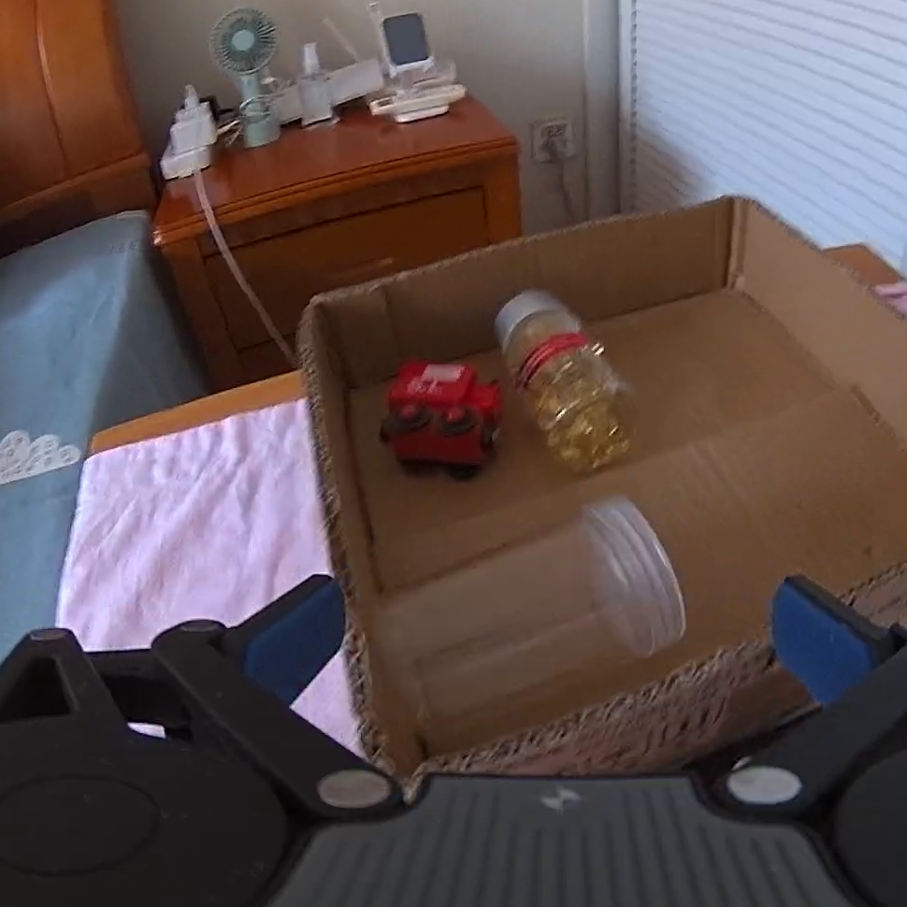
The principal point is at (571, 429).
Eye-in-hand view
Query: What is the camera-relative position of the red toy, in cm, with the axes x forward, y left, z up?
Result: (30.1, 4.9, 0.2)
